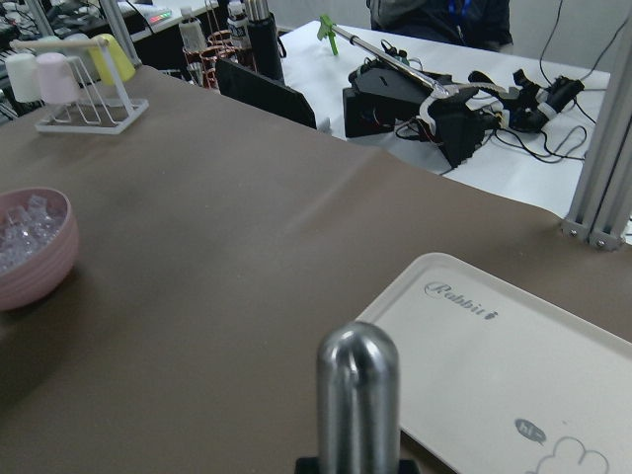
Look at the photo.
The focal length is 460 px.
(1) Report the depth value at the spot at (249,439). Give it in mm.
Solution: 455mm, roughly.
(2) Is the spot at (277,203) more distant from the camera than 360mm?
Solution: yes
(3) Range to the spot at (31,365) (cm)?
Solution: Looks like 56.1cm.
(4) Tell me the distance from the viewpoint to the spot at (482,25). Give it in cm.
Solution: 158.0cm from the camera.
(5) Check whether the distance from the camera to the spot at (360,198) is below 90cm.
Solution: yes
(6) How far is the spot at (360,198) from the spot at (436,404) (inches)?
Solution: It's about 13.7in.
